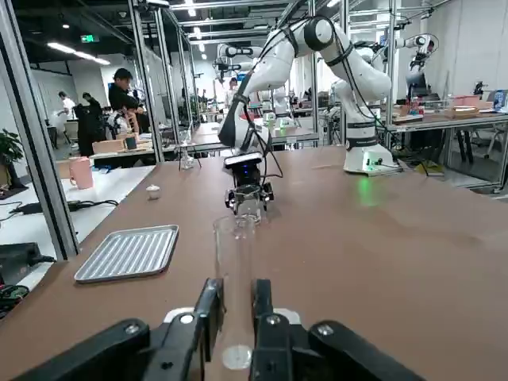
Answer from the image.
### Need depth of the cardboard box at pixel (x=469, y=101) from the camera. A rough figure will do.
2.95 m

